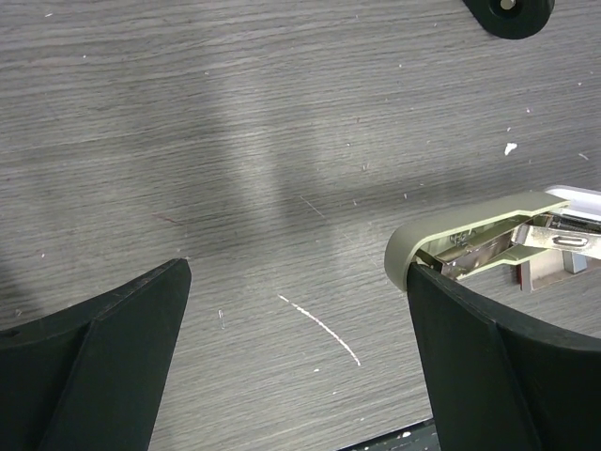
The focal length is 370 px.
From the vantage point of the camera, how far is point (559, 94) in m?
0.249

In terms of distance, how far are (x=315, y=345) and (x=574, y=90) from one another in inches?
9.76

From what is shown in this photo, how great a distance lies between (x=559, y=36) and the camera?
0.240m

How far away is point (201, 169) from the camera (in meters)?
0.202

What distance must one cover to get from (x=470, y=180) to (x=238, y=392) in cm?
20.5

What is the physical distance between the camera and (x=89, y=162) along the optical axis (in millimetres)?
188

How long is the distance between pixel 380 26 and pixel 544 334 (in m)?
0.193

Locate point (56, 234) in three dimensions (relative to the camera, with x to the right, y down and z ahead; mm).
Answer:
(-127, 4, 191)

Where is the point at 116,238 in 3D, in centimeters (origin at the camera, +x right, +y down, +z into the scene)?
(-9.9, 0.6, 19.8)

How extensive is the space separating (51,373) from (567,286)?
335 mm

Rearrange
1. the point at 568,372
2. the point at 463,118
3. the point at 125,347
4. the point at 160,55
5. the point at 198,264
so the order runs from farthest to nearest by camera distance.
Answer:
1. the point at 463,118
2. the point at 198,264
3. the point at 160,55
4. the point at 125,347
5. the point at 568,372

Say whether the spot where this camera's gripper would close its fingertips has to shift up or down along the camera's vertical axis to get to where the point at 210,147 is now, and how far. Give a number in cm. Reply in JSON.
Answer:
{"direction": "up", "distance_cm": 6.0}

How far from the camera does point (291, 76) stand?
204 mm

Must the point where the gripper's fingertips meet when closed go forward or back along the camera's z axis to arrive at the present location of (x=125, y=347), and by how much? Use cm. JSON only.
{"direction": "back", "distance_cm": 5.5}

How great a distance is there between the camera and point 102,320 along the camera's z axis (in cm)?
8.5

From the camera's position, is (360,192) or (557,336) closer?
(557,336)

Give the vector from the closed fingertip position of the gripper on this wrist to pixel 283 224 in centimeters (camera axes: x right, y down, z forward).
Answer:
(-0.8, -1.9, 7.0)

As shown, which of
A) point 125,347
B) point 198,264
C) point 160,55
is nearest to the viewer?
point 125,347

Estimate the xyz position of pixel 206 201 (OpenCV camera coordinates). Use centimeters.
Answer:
(-5.3, -1.4, 20.6)

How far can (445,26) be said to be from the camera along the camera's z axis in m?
0.220

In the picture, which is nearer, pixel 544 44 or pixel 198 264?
pixel 198 264

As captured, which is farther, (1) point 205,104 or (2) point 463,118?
(2) point 463,118

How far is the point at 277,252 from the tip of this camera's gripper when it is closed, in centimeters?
7.3

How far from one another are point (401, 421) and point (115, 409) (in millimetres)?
238

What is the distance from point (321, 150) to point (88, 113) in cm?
12.4

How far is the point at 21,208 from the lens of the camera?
18.5 cm

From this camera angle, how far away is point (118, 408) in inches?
3.62
